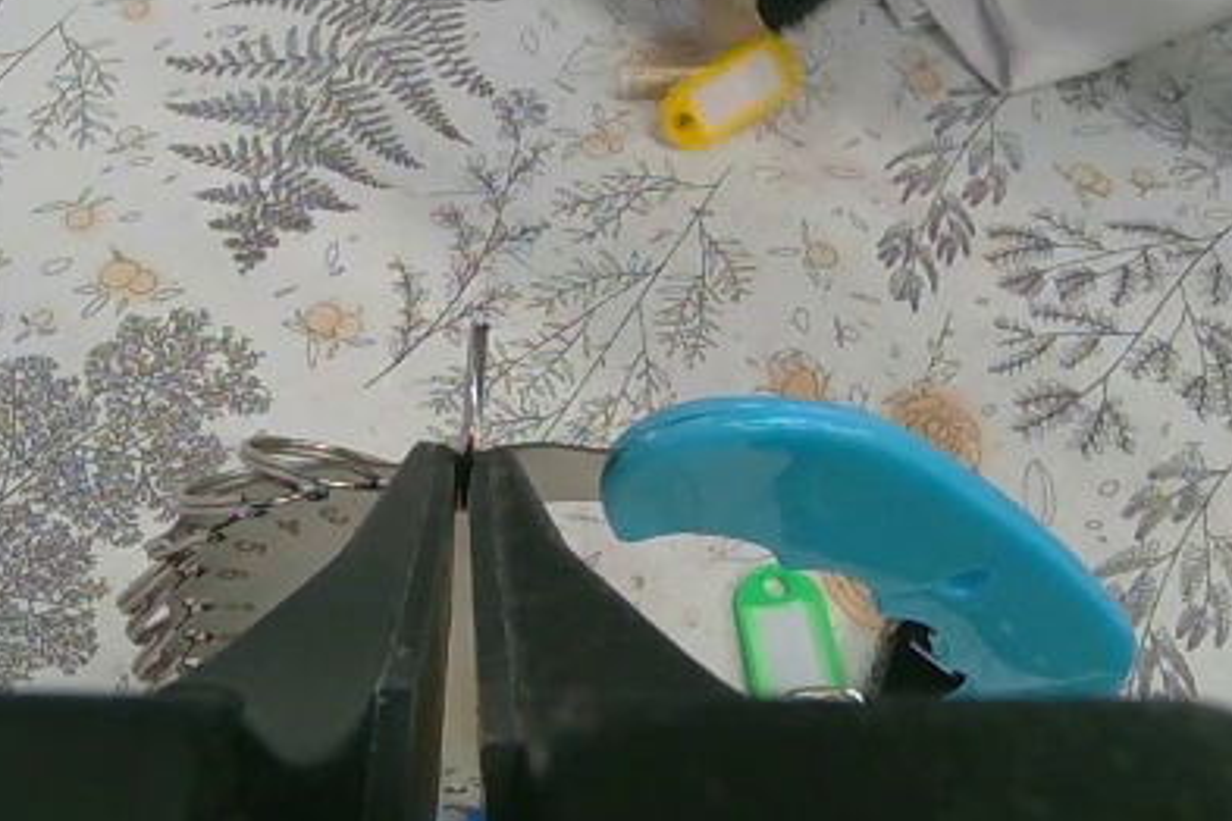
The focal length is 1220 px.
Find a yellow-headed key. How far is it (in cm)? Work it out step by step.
Pixel: (747, 83)
Edges: (665, 135), (793, 56)
Size in pixels = sqrt((793 - 665)^2 + (135 - 56)^2) = 150 px
Real size ≈ 5.0 cm
Depth = focal length * real size / size in pixels = 1220 * 5.0 / 150 = 40.7 cm
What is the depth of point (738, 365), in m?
0.341
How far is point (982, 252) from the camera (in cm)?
36.9
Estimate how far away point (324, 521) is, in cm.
16.8
